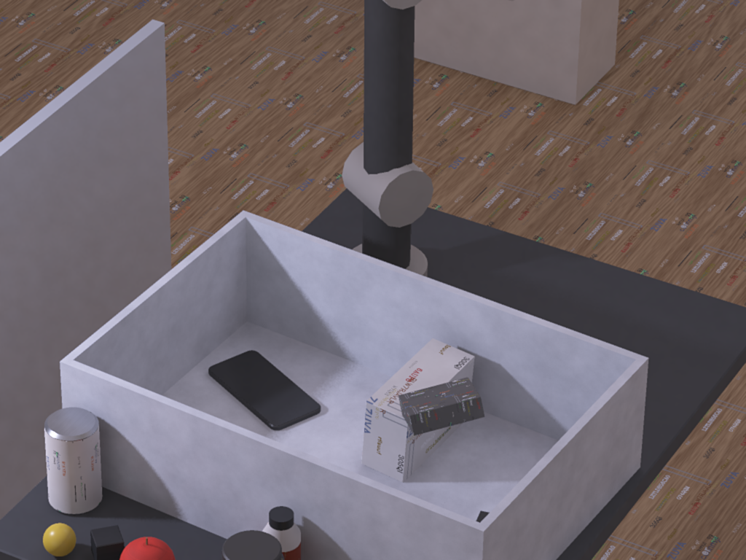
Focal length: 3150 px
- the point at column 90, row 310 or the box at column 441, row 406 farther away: The point at column 90, row 310.
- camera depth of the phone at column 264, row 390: 4.07 m.
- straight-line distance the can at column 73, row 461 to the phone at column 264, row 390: 0.34 m.
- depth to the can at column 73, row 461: 3.82 m.
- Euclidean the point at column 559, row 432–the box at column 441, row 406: 0.25 m.
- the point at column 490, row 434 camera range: 4.01 m.
